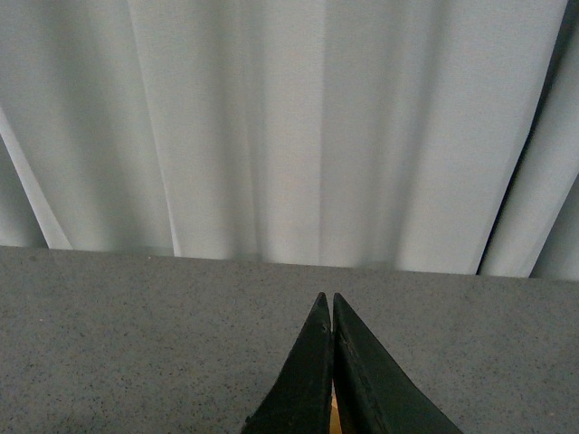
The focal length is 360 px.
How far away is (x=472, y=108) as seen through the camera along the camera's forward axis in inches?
15.22

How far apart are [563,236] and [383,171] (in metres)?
0.284

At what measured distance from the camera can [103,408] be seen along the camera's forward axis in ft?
1.155

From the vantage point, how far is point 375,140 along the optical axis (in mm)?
434

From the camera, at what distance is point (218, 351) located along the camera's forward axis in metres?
0.407

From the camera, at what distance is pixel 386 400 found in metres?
0.062

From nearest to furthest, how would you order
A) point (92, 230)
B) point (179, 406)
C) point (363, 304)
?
point (179, 406) < point (363, 304) < point (92, 230)

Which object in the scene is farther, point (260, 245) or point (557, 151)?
point (260, 245)

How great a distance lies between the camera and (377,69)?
0.384 metres

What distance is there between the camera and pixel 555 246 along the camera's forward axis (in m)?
0.518

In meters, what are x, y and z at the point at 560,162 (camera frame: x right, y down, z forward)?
(0.315, -0.069, 0.415)

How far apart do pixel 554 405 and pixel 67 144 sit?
24.75 inches

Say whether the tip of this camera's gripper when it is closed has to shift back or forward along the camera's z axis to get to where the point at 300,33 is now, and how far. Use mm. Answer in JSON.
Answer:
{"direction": "forward", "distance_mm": 255}

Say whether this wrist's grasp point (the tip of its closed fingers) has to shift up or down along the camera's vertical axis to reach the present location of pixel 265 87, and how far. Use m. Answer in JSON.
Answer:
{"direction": "up", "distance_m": 0.172}

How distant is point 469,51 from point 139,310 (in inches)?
18.92

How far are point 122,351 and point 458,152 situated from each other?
45.0cm

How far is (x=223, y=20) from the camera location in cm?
37.3

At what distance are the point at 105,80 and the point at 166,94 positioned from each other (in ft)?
0.332

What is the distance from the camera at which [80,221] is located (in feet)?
1.757

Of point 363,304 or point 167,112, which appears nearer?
point 167,112

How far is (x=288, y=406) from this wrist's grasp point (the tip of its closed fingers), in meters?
0.041

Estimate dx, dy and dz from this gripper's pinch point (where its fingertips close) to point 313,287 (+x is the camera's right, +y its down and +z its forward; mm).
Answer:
(24, 68, 395)

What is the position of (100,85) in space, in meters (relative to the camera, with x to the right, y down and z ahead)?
(-0.234, -0.169, 0.443)

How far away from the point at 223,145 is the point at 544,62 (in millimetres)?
359

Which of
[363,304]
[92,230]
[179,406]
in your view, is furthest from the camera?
[92,230]

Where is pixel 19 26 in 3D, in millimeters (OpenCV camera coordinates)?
(-298, -215, 394)
